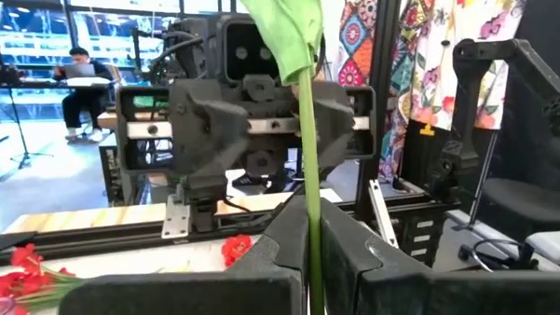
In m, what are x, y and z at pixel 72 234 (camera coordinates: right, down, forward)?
(-0.410, 0.152, 0.592)

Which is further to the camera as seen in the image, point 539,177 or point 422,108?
point 422,108

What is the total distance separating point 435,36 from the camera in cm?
234.5

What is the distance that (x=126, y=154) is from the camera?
0.187 metres

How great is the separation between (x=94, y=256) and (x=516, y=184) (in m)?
1.906

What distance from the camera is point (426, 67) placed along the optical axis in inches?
96.58

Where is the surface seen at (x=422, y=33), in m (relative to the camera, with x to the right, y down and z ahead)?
(1.167, -1.018, 2.449)

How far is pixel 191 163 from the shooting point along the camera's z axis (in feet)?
0.605

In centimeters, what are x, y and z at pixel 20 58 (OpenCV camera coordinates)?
(-298.8, -114.0, 346.5)

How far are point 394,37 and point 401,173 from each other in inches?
96.75

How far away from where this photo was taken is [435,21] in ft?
7.652

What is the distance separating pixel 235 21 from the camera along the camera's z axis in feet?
0.697

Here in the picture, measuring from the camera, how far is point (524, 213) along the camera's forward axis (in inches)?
51.92

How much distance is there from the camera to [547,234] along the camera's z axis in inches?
29.35

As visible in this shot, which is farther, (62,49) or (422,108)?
(62,49)

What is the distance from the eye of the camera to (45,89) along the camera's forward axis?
330.7 cm

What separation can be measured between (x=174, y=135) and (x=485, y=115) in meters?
2.437

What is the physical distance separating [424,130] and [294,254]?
2773 millimetres

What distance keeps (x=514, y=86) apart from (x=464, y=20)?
1.979 ft

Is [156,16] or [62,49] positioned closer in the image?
[62,49]

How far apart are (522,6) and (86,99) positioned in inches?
160.23

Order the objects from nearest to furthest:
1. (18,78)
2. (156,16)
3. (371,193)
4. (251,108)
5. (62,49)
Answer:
(251,108), (371,193), (18,78), (62,49), (156,16)

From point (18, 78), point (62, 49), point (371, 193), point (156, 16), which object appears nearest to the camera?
point (371, 193)
